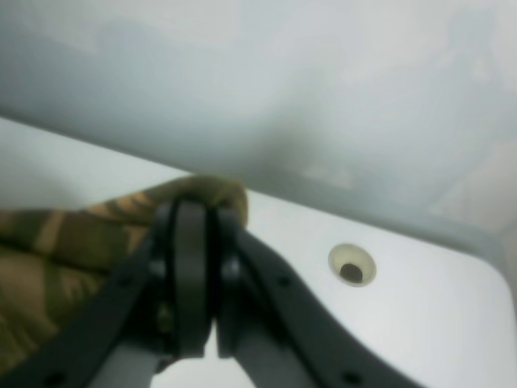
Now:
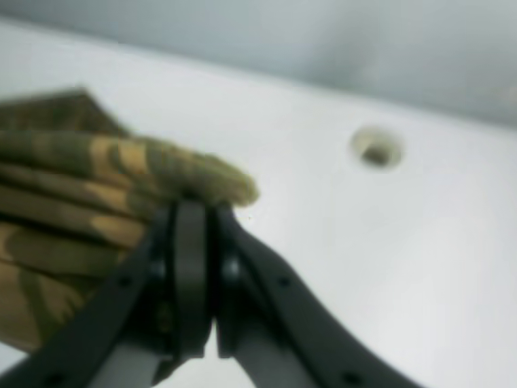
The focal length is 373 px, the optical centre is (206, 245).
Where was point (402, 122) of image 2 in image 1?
[371, 243]
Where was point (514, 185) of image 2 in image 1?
[471, 301]
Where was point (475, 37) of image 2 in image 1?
[426, 178]
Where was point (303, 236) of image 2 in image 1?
hidden
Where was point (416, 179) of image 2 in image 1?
[386, 295]
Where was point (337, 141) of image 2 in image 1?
[316, 259]
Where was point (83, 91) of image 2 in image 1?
[88, 207]
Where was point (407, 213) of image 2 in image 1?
[382, 328]
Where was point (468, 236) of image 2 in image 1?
[437, 350]
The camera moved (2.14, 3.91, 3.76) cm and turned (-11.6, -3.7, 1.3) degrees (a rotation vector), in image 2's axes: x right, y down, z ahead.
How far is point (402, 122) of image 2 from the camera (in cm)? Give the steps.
Match in image 1: (371, 243)
Lens distortion: small
Without the rotation = (371, 243) rotated by (11.6, 3.7, -1.3) degrees = (404, 161)
Disparity in y = 161 - 122 = 39 px
Pixels from centre = 161 - 245 = -84 px
Depth = (focal length · move down - pixels from centre · move ahead) / disparity = (373 · 3.91 - (-84) · 3.76) / 39 = (1458.43 - (-315.84)) / 39 = 1774.27 / 39 = 45.5 cm
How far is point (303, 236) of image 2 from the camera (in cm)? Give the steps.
Match in image 1: hidden, so can't triangulate
Estimated depth ≈ 39.4 cm
